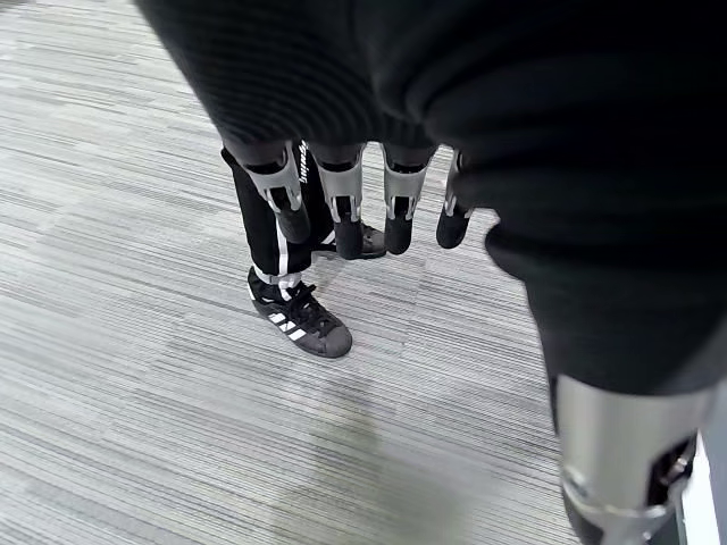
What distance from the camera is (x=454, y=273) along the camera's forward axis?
739mm

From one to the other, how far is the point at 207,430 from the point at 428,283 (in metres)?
0.473

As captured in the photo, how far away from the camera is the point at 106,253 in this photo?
750 mm

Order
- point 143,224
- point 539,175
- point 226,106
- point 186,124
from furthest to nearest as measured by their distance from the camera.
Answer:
point 186,124 → point 143,224 → point 226,106 → point 539,175

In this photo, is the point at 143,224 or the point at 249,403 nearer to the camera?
the point at 249,403

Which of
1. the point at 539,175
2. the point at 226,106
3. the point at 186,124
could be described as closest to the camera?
the point at 539,175

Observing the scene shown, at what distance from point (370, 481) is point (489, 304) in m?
0.387

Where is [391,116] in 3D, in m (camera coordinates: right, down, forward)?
(0.004, -0.037, 0.074)

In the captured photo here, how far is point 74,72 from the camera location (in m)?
1.125

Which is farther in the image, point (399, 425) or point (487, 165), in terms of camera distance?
point (399, 425)

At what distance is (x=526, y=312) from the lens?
2.267 ft

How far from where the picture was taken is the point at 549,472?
538 millimetres

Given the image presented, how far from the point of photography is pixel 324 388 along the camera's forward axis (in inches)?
23.60

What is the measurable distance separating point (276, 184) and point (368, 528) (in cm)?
51.5

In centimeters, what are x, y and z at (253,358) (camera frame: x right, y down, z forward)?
(-20.7, 11.5, 62.7)

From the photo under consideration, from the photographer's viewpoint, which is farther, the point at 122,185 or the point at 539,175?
the point at 122,185

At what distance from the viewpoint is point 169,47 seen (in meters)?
0.068

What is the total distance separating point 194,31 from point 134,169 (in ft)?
3.392

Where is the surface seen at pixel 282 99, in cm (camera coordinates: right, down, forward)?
(-1.9, -4.0, 7.4)

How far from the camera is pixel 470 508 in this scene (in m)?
0.510

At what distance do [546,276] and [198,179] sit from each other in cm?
97.0

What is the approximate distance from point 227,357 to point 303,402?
6.42 inches

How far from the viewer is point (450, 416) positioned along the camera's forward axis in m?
0.579
